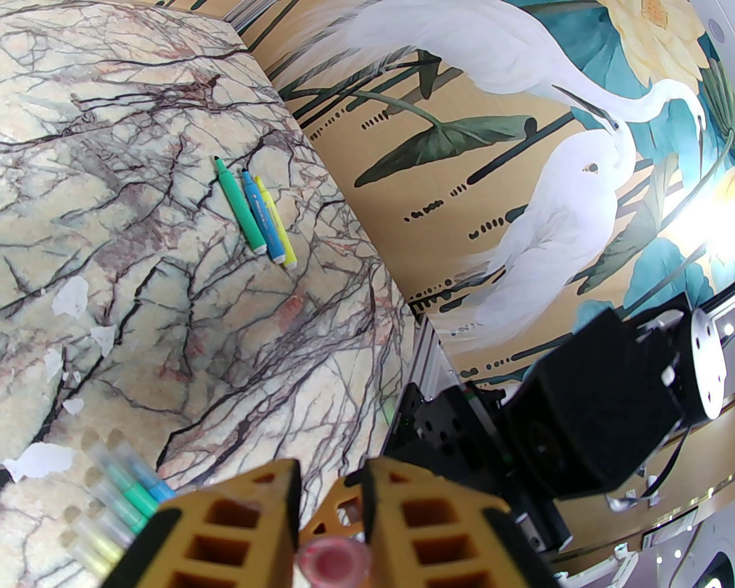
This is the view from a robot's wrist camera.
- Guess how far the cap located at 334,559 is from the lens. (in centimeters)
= 7.9
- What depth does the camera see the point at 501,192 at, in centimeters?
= 62.9
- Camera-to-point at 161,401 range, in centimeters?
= 24.7
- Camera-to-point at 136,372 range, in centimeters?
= 23.9
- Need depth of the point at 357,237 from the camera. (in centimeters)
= 63.9
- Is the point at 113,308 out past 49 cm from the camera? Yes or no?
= no
